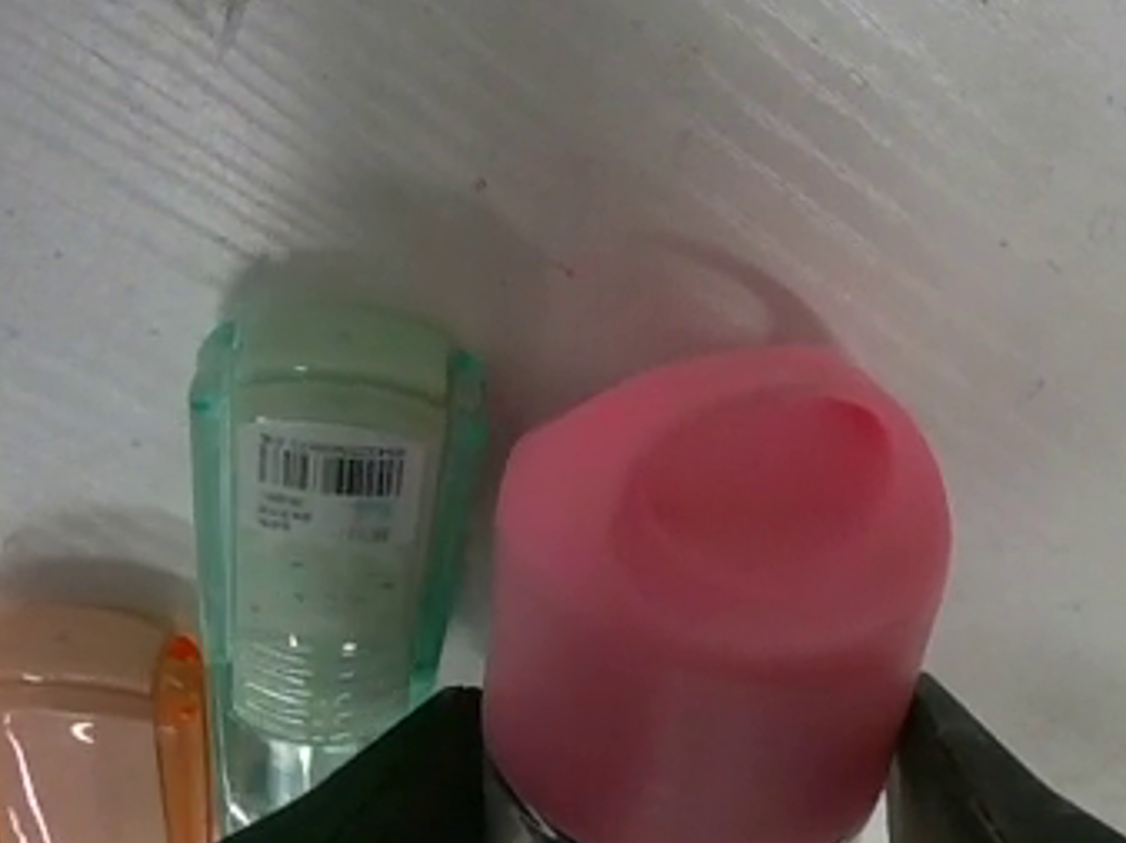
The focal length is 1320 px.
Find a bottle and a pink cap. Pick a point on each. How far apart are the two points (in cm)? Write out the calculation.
Bottle: at (334, 411), depth ≈ 12.1 cm
Pink cap: at (717, 534), depth ≈ 11.6 cm
Offset in the image plane ≈ 3.7 cm
Depth offset = 12.1 - 11.6 = 0.5 cm
Total distance = sqrt(offset in the image plane^2 + depth offset^2) = sqrt(3.7^2 + 0.5^2) = 3.7 cm
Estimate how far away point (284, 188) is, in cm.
12.0
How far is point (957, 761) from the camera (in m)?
0.113
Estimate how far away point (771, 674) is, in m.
0.114
